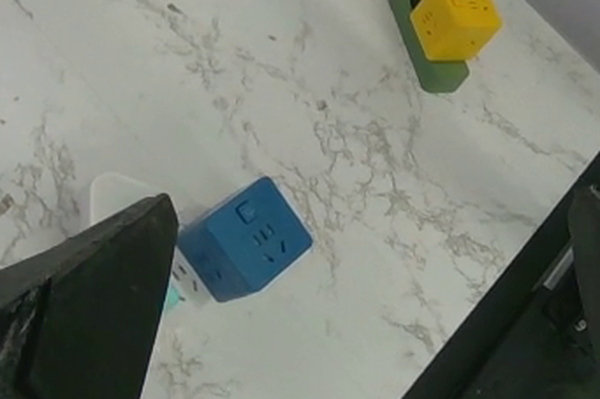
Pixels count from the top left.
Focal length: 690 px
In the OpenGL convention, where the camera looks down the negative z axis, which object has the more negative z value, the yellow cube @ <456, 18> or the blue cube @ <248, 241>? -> the yellow cube
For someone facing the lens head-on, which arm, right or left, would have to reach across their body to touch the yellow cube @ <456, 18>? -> right
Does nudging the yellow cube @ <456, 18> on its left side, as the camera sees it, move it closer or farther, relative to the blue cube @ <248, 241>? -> farther
